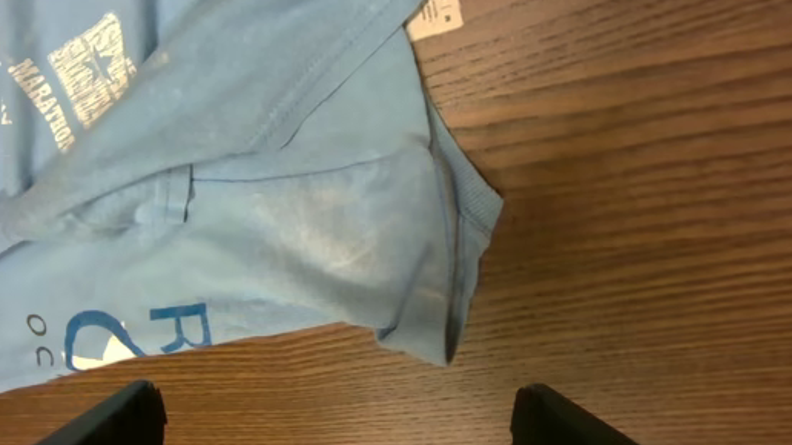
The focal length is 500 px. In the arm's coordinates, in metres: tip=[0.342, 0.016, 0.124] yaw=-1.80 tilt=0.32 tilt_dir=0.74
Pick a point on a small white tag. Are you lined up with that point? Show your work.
Small white tag: pixel (438, 19)
Spot straight below the gripper: (415, 237)
Offset right in the image: about 0.005 m
Offset up in the image: about 0.088 m
Image right, in the arm's axes = (cos(yaw), sin(yaw)) = (cos(-1.80), sin(-1.80)) = (-0.227, -0.974)
Image up, in the arm's axes = (-sin(yaw), cos(yaw)) = (0.974, -0.227)
Move = offset right * image right + offset up * image up = 0.005 * (-0.227, -0.974) + 0.088 * (0.974, -0.227) = (0.085, -0.025) m
New position = tip + move = (0.342, 0.016) + (0.085, -0.025) = (0.427, -0.009) m
Distance to move = sqrt(0.085^2 + (-0.025)^2) = 0.089 m
Lined up (within 0.02 m)? 0.089 >= 0.02, so no
